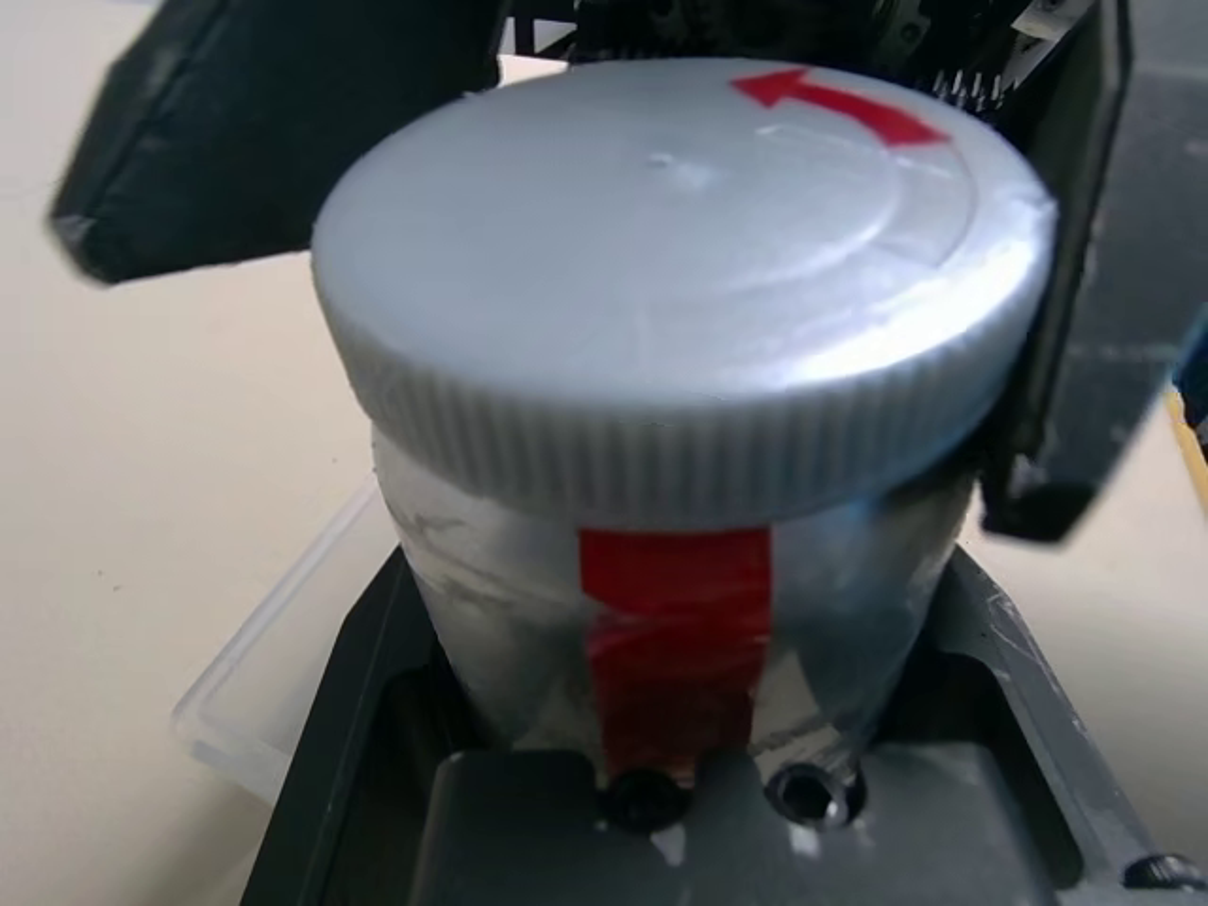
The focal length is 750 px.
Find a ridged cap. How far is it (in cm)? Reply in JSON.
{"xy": [655, 293], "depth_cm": 5.2}
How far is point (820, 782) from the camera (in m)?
0.061
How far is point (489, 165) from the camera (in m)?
0.065
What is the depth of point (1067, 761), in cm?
6.8
